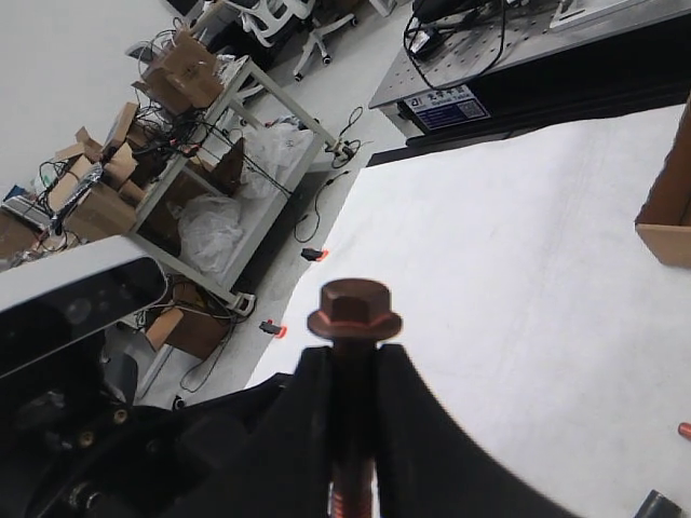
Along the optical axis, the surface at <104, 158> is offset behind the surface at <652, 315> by 1.7 m.
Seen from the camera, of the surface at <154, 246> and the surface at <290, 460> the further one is the surface at <154, 246>.
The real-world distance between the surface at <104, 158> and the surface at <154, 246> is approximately 0.4 m.
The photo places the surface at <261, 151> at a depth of 2.7 m.
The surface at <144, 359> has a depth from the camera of 2.7 m.
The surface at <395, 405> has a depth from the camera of 0.1 m.
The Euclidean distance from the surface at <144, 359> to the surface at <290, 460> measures 2.9 m.
